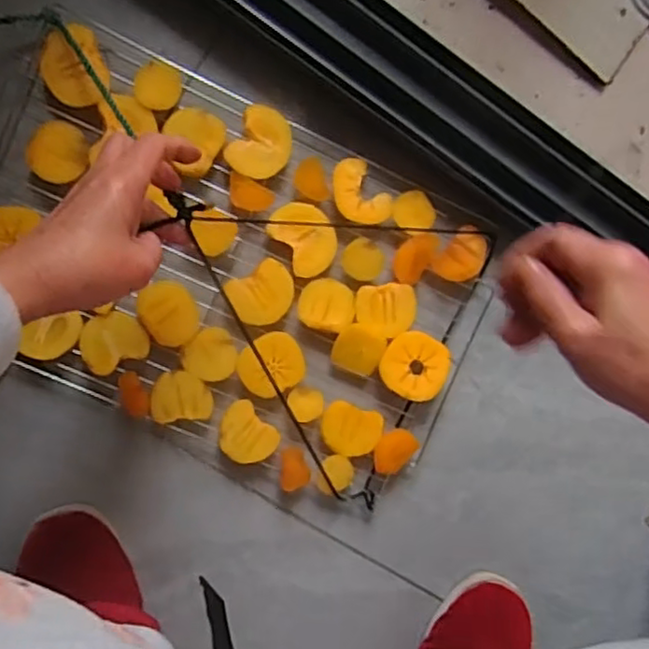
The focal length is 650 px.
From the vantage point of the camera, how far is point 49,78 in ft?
1.763

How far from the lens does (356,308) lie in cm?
57.2

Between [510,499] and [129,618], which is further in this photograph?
[510,499]

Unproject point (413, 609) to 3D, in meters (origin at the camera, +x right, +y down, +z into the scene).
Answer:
(0.087, 0.280, 0.628)

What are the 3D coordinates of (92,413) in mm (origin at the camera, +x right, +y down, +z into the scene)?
(-206, 79, 578)

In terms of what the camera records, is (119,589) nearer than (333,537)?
Yes

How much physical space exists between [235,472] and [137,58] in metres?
0.371

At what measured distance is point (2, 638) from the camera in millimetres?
244

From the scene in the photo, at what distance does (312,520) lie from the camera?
0.606m

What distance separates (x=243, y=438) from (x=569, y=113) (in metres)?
0.436

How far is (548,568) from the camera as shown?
645mm

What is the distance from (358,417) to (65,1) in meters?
0.420

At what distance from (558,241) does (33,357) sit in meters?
0.432

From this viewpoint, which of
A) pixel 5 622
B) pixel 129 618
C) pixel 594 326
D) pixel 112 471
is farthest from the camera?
pixel 112 471

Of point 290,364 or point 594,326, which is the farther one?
point 290,364

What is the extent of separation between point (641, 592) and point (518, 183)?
1.417 feet

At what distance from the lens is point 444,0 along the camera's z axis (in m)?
0.607

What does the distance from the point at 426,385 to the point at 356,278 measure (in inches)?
4.49

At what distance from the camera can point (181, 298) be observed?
21.92 inches

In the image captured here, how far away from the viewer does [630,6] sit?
0.612 m

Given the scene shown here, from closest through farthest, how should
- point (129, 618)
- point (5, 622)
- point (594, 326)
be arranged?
point (5, 622) < point (594, 326) < point (129, 618)

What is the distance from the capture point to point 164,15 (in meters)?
0.549

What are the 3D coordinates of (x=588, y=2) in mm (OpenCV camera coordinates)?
(244, -298, 609)
